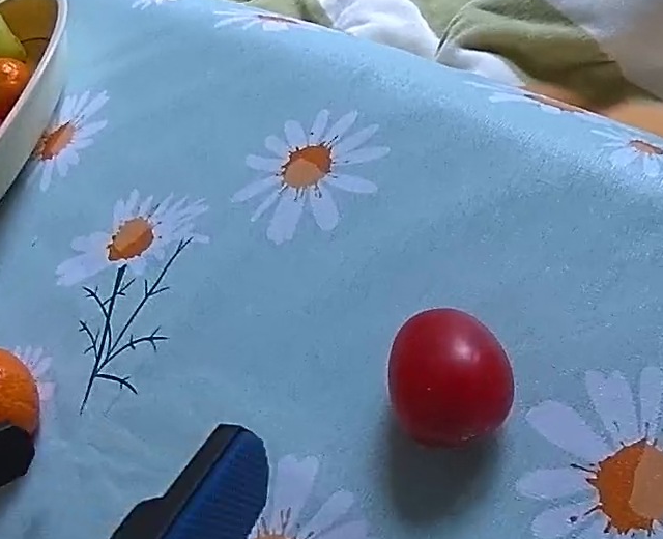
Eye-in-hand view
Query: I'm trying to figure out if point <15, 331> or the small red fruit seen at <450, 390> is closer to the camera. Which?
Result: small red fruit seen at <450, 390>
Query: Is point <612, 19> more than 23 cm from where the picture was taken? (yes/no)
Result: yes
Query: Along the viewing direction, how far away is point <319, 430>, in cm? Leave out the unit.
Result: 17.1
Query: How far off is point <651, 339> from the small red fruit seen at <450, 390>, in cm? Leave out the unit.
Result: 5.7
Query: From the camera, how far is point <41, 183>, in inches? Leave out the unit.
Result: 11.0
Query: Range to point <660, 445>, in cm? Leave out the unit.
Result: 13.5
